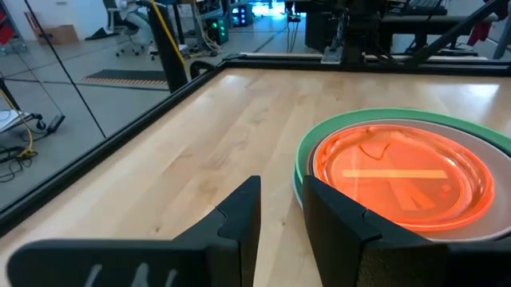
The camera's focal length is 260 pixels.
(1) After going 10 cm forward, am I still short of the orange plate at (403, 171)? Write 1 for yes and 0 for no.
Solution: 1
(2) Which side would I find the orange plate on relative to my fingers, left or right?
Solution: Right, as far as I can tell.
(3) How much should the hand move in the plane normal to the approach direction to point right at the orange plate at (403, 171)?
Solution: Go 14.6 cm to the right and 6.4 cm down.
